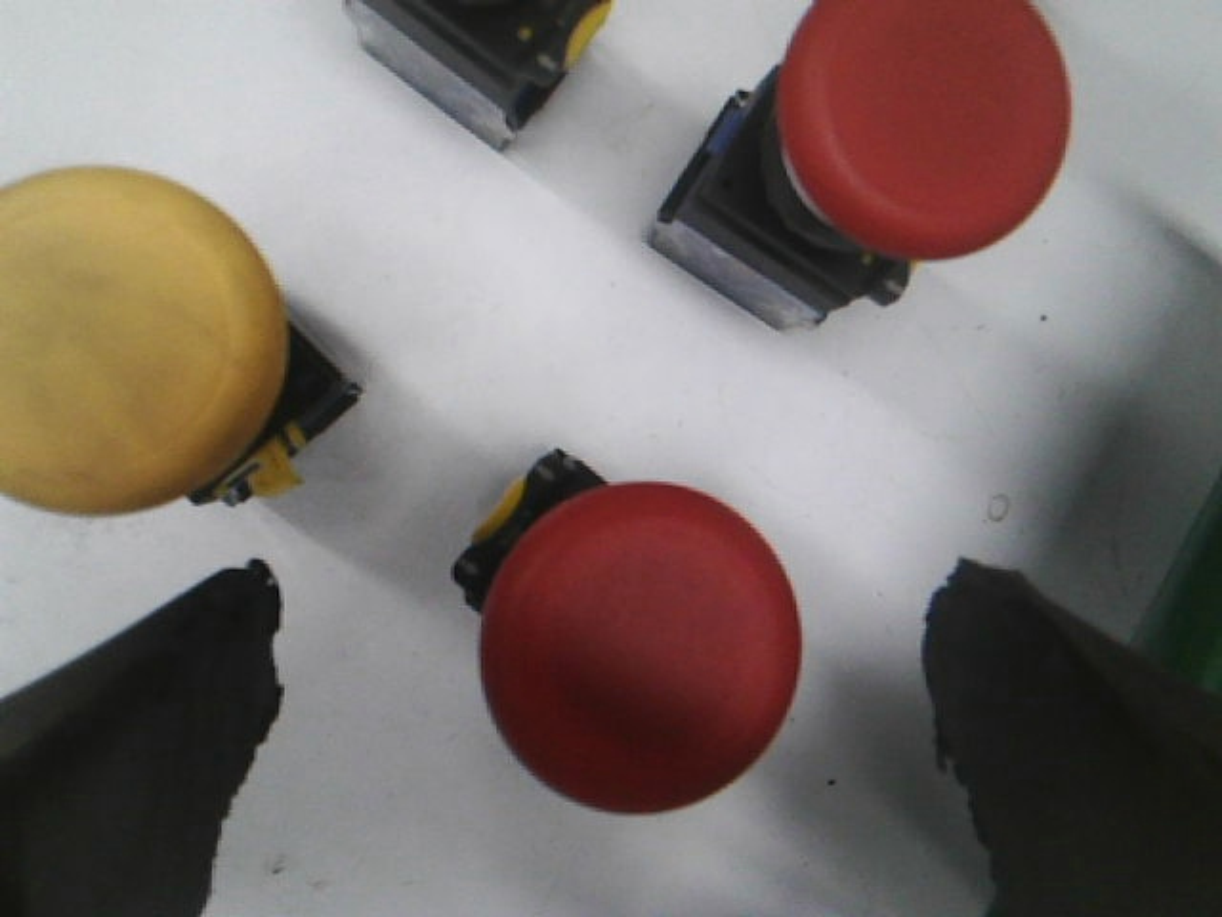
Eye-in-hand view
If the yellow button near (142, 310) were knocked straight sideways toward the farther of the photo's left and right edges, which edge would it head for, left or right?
Right.

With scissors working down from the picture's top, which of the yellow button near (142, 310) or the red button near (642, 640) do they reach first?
The yellow button.

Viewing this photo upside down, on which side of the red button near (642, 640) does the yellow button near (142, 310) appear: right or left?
Right.

